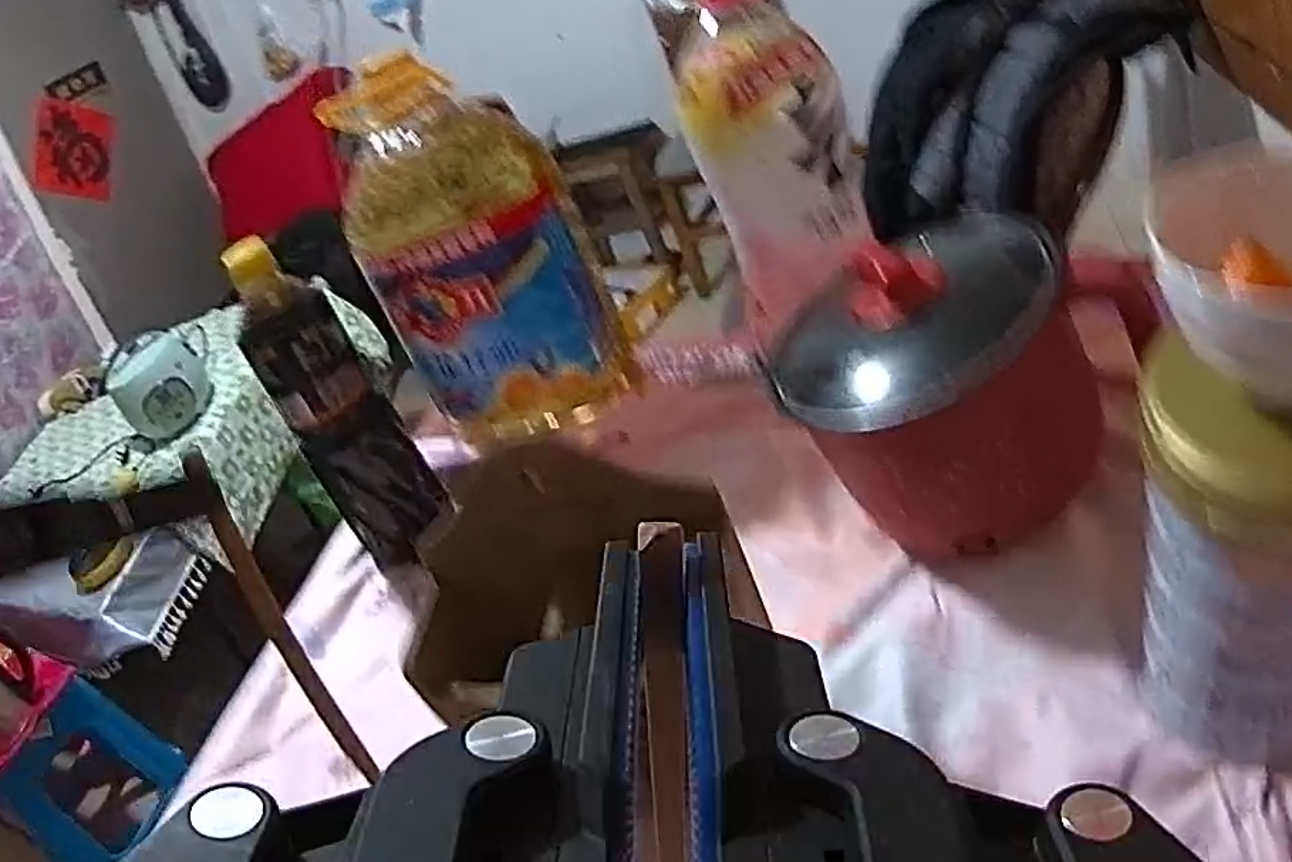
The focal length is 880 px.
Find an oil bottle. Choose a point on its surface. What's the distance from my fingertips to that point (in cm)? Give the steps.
Where the fingertips would meet: at (672, 584), depth ≈ 12.9 cm
Oil bottle: at (468, 239), depth ≈ 58.7 cm
Ahead = object depth - fingertip depth = 58.7 - 12.9 = 45.8 cm
Right of the fingertips ≈ -13.6 cm
Down from the fingertips ≈ -10.7 cm
Distance = sqrt(ahead^2 + right^2 + down^2) = sqrt(45.8^2 + (-13.6)^2 + (-10.7)^2) = 49.0 cm
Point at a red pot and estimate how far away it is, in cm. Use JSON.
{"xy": [943, 380], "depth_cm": 39.0}
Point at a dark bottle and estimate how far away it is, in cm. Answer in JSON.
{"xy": [303, 354], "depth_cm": 56.9}
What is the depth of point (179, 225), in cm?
288.5
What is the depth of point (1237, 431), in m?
0.25
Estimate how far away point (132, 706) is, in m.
1.73
